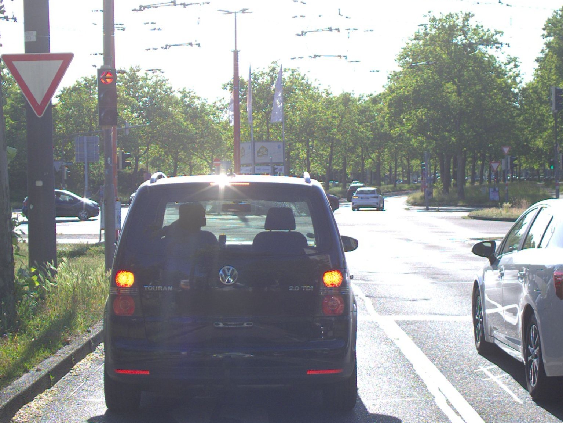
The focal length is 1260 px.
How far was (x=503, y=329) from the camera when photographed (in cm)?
1107

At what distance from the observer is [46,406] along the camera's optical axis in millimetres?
8890

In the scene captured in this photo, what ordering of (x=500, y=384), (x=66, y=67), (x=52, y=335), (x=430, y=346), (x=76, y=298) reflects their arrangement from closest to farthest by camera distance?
(x=500, y=384) < (x=52, y=335) < (x=430, y=346) < (x=76, y=298) < (x=66, y=67)

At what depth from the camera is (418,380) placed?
10.1m

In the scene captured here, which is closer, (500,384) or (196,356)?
(196,356)

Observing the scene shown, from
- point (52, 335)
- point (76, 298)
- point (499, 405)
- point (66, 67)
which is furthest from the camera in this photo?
point (66, 67)

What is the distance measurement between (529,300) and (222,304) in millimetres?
2723

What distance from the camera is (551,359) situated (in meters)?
8.70

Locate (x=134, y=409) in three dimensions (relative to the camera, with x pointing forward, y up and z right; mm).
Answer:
(8309, -1302, -976)

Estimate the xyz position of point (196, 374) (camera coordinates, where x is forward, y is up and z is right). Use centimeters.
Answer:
(795, -102, -54)

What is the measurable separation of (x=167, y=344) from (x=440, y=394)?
7.87 ft

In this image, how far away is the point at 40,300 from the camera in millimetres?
12731

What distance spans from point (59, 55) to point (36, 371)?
18.8ft

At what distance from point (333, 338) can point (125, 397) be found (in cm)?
150

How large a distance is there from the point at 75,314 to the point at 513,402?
554 cm

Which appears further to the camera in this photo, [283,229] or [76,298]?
[76,298]

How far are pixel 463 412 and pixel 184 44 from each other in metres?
25.1

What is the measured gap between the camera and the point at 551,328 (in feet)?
28.6

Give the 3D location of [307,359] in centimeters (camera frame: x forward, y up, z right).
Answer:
(799, -94, 17)

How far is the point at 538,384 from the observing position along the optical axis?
912 cm

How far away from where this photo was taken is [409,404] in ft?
29.7

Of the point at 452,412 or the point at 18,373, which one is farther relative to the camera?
the point at 18,373

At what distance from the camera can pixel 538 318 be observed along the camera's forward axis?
9408 millimetres
